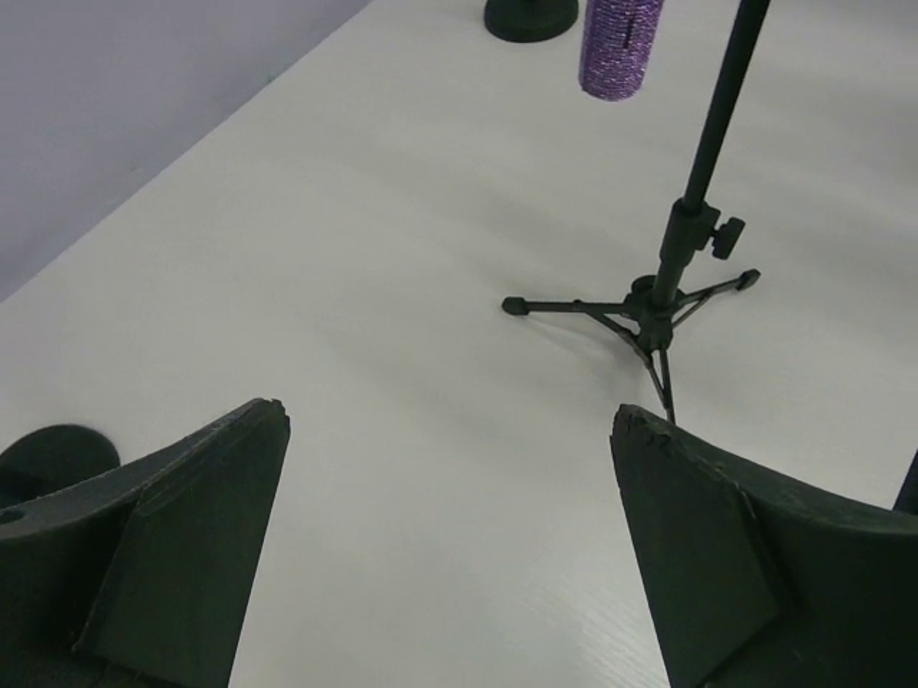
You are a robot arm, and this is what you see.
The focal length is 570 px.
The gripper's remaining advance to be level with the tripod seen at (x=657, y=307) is 17 cm.
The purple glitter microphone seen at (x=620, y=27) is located 23 cm from the end effector's fingertips.
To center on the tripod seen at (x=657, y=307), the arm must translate right.
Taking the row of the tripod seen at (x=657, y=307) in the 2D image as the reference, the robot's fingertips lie below it.
